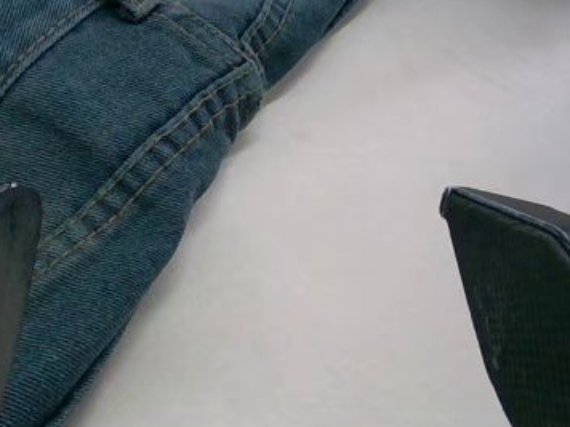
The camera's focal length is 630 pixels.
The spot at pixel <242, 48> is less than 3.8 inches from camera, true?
no
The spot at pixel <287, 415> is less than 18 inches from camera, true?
yes
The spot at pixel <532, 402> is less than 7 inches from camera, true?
yes
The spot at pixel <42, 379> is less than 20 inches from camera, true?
yes
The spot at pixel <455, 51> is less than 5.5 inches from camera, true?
no
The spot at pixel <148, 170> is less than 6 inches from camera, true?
no
